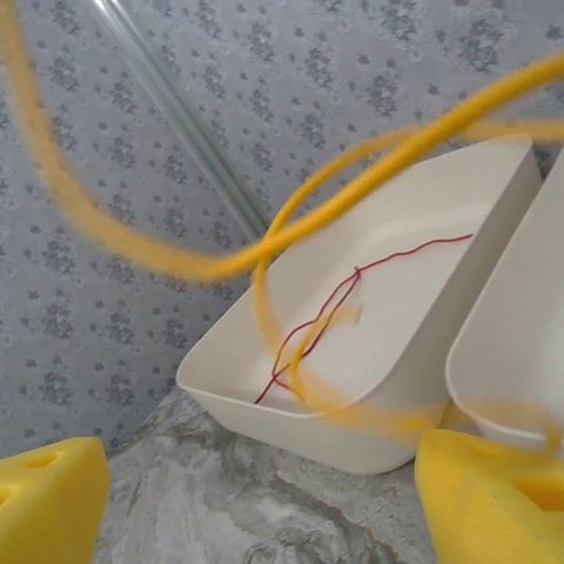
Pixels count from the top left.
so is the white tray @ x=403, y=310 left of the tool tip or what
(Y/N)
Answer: N
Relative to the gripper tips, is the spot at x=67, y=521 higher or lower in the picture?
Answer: lower
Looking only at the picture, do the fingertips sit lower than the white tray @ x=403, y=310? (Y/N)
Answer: Y
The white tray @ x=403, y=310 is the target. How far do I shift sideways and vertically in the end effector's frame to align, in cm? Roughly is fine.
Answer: right: 14, down: 14
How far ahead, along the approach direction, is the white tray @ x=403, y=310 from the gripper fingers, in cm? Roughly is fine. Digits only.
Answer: 32
